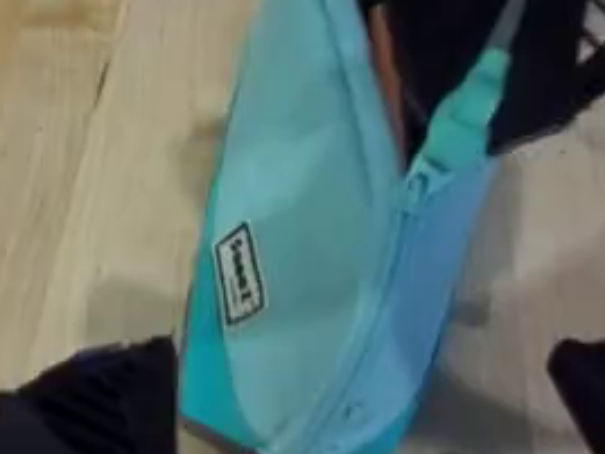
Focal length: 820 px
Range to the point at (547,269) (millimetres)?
roughly 345 mm
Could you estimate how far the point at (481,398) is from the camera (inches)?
roughly 12.1 in
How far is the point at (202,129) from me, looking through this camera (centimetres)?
roughly 36.7 cm
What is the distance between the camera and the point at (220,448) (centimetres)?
roughly 28.1 cm
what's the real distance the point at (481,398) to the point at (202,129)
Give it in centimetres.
roughly 16.4 cm
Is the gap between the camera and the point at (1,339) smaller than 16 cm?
nope
